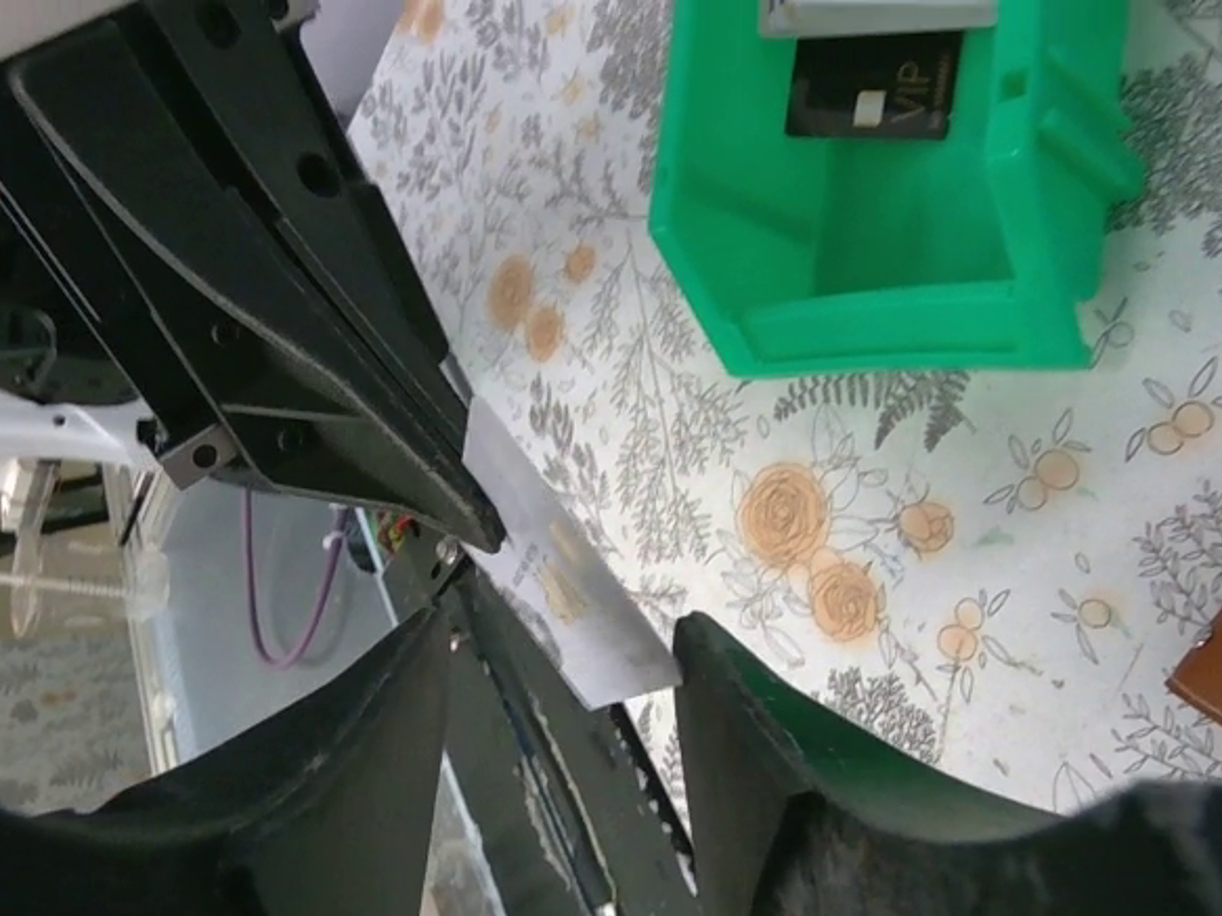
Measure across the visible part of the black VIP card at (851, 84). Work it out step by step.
Physical size ≈ 5.2 cm
Opposite edges: (793, 83), (955, 86)
Size in pixels = √((955 - 793)² + (86 - 83)²) = 162 px
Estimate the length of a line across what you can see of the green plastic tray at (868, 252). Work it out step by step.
Physical size ≈ 13.7 cm
Opposite edges: (655, 188), (1141, 188)
Size in pixels = 1141 - 655 = 486 px
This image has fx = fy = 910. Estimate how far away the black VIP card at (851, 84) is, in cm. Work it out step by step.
Distance = focal length · physical size / size in pixels = 910 · 5.2 / 162 = 29.2 cm
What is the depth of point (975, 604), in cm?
28.2
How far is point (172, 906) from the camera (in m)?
0.050
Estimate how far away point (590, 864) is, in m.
0.402
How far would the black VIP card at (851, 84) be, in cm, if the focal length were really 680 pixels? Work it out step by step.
Distance = focal length · physical size / size in pixels = 680 · 5.2 / 162 = 21.8 cm
